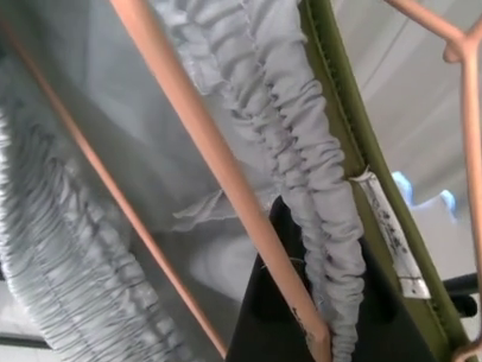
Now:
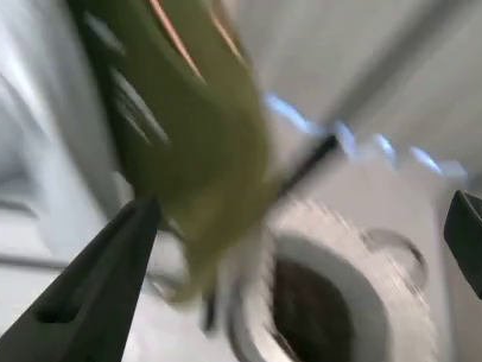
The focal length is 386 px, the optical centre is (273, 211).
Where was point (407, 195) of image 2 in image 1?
[473, 251]
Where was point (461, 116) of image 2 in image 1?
out of view
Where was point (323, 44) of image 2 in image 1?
[396, 105]
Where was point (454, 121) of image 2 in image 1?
out of view
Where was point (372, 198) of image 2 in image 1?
[435, 257]
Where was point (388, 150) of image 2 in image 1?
[452, 202]
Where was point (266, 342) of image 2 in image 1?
out of view
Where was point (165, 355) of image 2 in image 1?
out of view
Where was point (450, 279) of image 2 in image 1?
out of view
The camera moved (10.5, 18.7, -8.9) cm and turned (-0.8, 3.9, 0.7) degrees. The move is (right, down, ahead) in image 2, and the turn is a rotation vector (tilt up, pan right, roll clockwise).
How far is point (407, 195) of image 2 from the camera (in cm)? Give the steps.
Same point in image 1: (473, 251)
Lens distortion: small
With the camera's turn undone = (473, 251) rotated by (0.8, -3.9, -0.7) degrees = (441, 242)
Shift in y = 242 − 195 = 47 px
Pixels from centre = 242 − 211 = 31 px
Depth = (focal length × move down − pixels from centre × move ahead) ÷ shift = (386 × 18.7 − 31 × (-8.9)) ÷ 47 = (7218.2 − (-275.9)) ÷ 47 = 7494.1 ÷ 47 = 159.4 cm
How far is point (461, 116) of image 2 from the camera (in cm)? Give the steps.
Same point in image 1: out of view, so can't triangulate
Depth ≈ 132.1 cm
